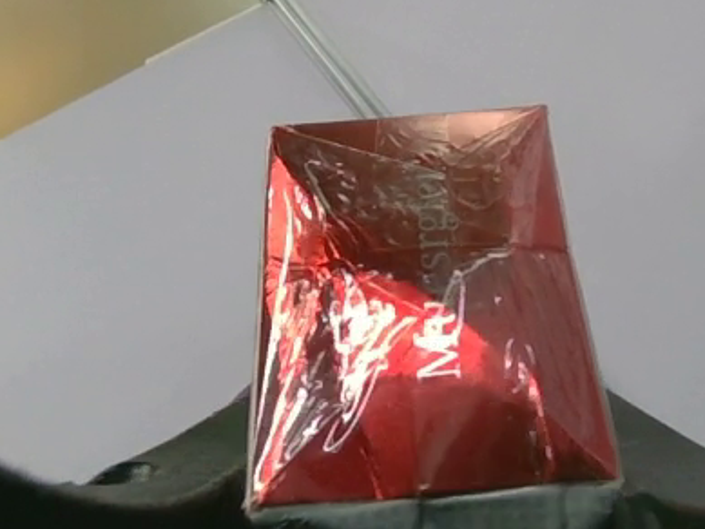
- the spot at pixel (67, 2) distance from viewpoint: 1185 millimetres
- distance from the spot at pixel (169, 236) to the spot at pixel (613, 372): 628 millimetres
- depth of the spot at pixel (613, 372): 974 millimetres
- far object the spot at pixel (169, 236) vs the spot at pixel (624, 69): the spot at pixel (169, 236)
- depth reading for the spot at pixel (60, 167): 900 millimetres
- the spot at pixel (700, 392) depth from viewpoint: 860 millimetres
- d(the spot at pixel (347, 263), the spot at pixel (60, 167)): 891 millimetres
